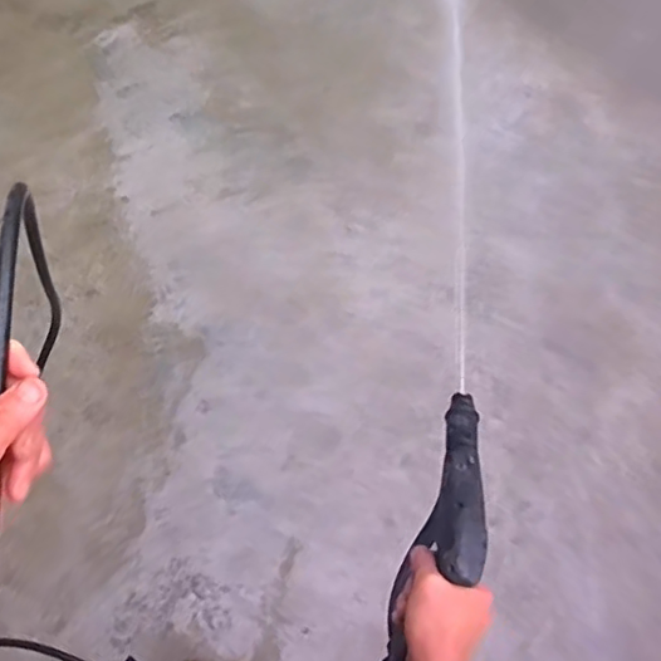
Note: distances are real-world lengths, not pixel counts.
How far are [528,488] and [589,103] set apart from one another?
114.8cm

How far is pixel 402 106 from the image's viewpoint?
201.5 cm

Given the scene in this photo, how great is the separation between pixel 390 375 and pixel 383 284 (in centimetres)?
23.9

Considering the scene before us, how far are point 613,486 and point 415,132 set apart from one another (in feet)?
3.494

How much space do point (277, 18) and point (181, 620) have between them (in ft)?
5.684

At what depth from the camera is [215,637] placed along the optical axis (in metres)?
1.443

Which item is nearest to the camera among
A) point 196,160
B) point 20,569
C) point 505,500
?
point 20,569

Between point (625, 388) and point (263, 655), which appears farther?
point (625, 388)

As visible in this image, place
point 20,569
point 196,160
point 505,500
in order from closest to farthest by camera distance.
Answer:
point 20,569 < point 505,500 < point 196,160

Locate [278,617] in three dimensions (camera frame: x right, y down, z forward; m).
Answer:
(-0.111, 0.610, 1.474)

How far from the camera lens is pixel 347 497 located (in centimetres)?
152.4

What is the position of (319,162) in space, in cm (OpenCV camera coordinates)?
(-3.3, -45.1, 194.4)

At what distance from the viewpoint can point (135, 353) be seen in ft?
5.397

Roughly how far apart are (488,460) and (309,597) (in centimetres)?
52.5

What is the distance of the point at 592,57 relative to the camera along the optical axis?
2.242m

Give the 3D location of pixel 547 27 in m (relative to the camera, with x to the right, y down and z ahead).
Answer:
(0.661, -0.934, 2.317)

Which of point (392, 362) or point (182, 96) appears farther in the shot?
point (182, 96)

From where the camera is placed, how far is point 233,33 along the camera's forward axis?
2124mm

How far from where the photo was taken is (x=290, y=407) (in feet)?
5.399

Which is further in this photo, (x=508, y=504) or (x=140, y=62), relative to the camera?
(x=140, y=62)

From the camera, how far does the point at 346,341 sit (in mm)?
1744

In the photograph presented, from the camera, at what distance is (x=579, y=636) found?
1.577 meters

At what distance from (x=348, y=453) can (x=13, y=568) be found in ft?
2.544
